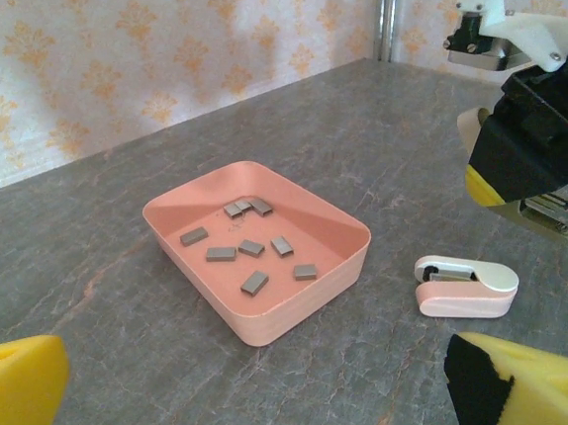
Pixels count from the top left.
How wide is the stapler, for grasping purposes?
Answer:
I'd say 1.7 inches.
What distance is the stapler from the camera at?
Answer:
Around 10.7 inches.
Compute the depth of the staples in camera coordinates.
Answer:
14.0 inches from the camera.
